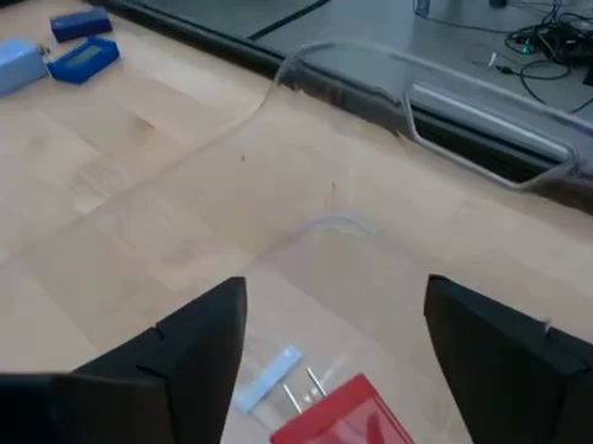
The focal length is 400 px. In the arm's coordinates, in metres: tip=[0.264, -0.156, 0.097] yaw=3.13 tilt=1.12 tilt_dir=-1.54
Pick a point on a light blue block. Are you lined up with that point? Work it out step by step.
Light blue block: pixel (6, 65)
Spot straight below the gripper: (337, 389)
Error right in the image ≈ -0.275 m
Error up in the image ≈ 0.285 m
Image right, in the arm's axes = (cos(yaw), sin(yaw)) = (cos(3.13), sin(3.13)) = (-1.000, 0.012)
Image up, in the arm's axes = (-sin(yaw), cos(yaw)) = (-0.012, -1.000)
Move = error right × image right + error up × image up = -0.275 × (-1.000, 0.012) + 0.285 × (-0.012, -1.000) = (0.272, -0.288) m
Target = tip + move = (0.264, -0.156) + (0.272, -0.288) = (0.536, -0.444) m
Distance to move = √(0.272² + (-0.288)²) = 0.396 m
Lined up (within 0.02 m)? 0.396 ≥ 0.02, so no
